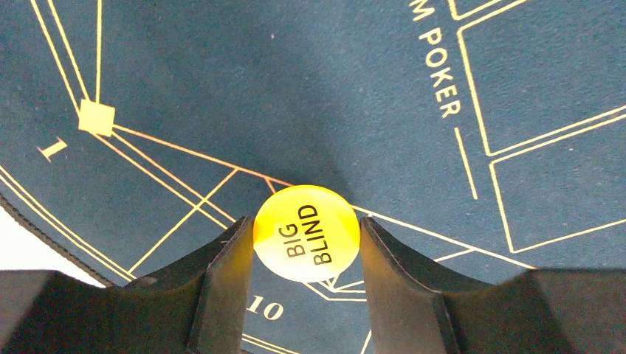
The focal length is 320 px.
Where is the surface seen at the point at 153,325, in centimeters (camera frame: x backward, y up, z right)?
(-5.2, -2.4, -2.7)

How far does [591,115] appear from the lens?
0.135 meters

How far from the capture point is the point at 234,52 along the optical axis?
0.132 metres

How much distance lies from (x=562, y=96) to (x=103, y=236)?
0.244 meters

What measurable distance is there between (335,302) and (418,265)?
0.125 m

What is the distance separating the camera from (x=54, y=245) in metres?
0.190

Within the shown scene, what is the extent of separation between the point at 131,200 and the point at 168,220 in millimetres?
22

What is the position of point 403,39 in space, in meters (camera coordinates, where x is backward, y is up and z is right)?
(-0.126, 0.056, 0.036)

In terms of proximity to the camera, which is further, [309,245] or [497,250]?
[497,250]

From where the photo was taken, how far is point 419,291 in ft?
0.215

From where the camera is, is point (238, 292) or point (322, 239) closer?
point (238, 292)

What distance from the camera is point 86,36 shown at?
13.3 cm

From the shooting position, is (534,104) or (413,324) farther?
(534,104)

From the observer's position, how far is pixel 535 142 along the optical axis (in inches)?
5.61

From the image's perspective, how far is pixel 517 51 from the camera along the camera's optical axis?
12.5 cm

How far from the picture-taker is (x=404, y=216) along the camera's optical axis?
0.165 meters

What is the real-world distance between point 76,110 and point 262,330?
0.555 ft

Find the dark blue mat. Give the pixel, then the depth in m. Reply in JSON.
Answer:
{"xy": [295, 88], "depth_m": 0.138}
